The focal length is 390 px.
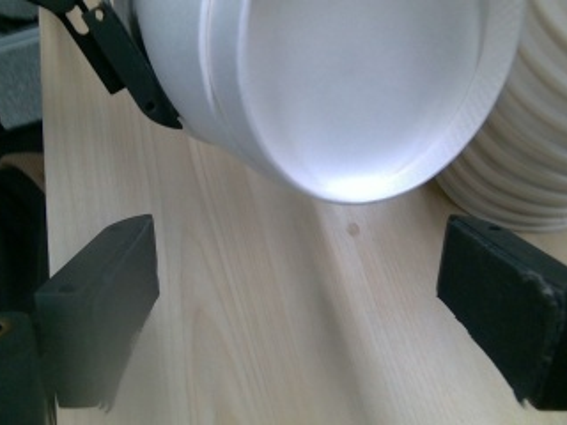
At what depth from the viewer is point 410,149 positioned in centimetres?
8.9

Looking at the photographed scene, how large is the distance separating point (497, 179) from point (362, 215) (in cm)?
5.9

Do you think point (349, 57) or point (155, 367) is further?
point (155, 367)

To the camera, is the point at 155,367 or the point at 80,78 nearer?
the point at 155,367

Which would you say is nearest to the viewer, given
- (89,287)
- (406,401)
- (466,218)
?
(89,287)

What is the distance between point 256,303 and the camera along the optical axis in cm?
17.7

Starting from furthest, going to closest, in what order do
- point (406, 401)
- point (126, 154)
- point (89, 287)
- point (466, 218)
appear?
point (126, 154), point (406, 401), point (466, 218), point (89, 287)

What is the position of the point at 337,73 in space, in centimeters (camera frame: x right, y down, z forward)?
(1.1, -2.8, 7.7)

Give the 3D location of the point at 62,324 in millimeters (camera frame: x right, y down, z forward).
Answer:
(-36, 18, 61)

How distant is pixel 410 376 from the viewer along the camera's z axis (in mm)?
164

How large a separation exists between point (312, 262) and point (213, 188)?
6.4 cm

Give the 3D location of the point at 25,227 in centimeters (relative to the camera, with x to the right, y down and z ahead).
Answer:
(-18.2, 1.1, 26.1)

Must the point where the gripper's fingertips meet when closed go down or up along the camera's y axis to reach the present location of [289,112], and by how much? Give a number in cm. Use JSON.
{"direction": "up", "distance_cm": 2.6}

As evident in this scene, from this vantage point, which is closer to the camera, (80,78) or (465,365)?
(465,365)

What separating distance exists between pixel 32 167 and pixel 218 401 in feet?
0.82

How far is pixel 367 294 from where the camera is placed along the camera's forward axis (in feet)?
0.58

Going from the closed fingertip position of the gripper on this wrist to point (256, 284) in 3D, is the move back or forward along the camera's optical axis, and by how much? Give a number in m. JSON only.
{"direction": "forward", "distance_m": 0.068}

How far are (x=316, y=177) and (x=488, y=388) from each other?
0.14 meters

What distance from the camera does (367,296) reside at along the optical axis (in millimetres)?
177

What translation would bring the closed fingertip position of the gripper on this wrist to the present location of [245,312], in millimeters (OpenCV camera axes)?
(-20, 39, 63)

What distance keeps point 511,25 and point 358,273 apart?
0.391 feet

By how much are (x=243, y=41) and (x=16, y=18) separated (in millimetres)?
1406

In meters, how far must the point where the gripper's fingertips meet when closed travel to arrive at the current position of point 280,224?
0.08

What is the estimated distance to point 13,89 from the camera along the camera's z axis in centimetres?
102.0

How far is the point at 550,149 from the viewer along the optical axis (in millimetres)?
133

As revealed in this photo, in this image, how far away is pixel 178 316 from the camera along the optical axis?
176 millimetres

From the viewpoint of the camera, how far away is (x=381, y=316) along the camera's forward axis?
173 millimetres
